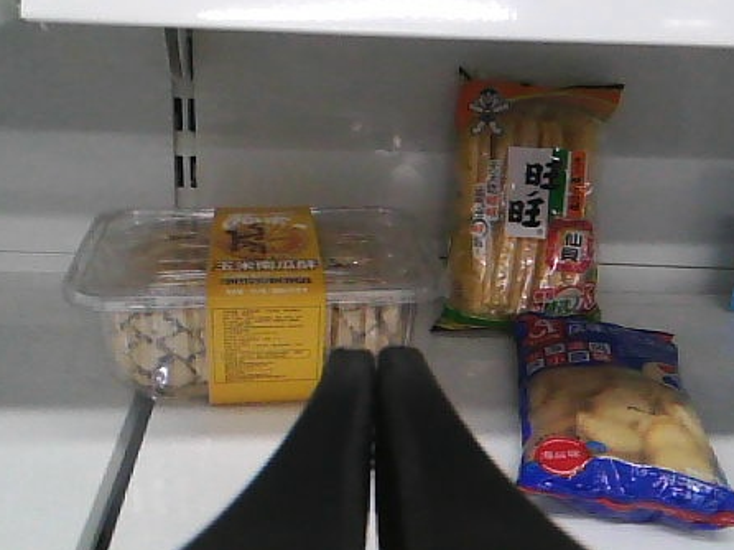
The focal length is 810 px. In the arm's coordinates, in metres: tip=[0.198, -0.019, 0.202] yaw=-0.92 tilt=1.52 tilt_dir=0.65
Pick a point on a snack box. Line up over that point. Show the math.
Snack box: pixel (157, 325)
Where the gripper would land: below the picture
Error right in the picture ≈ -0.123 m
Error up in the picture ≈ 0.337 m
Picture right, in the arm's axes = (cos(yaw), sin(yaw)) = (cos(-0.92), sin(-0.92)) = (0.606, -0.796)
Picture up, in the arm's axes = (-sin(yaw), cos(yaw)) = (0.796, 0.606)
Move = error right * picture right + error up * picture up = -0.123 * (0.606, -0.796) + 0.337 * (0.796, 0.606) = (0.194, 0.302) m
Target = tip + move = (0.198, -0.019) + (0.194, 0.302) = (0.392, 0.283) m
Distance to move = sqrt(0.194^2 + 0.302^2) = 0.359 m
Already lined up (within 0.02 m)? 0.359 >= 0.02, so no
